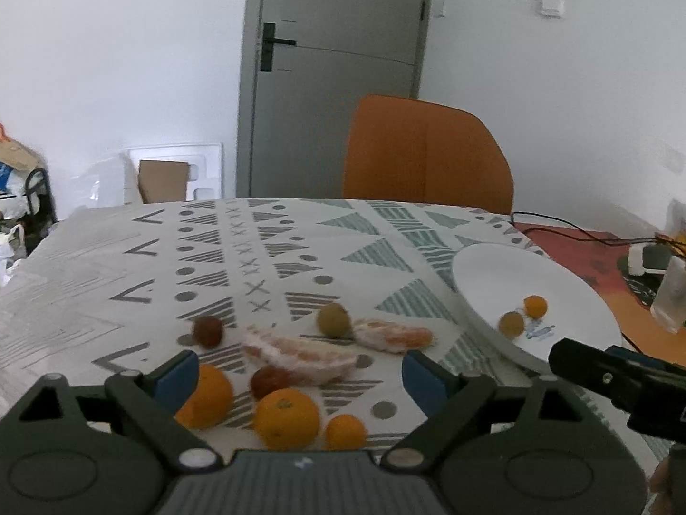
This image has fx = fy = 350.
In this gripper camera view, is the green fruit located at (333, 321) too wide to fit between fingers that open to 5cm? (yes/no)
no
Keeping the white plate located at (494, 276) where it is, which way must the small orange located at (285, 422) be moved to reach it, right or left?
right
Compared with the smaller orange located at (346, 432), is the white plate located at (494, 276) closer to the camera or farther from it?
farther
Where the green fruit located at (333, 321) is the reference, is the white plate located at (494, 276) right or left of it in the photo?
right
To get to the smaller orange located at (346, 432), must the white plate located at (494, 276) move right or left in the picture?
left
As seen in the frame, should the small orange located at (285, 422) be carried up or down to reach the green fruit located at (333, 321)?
up
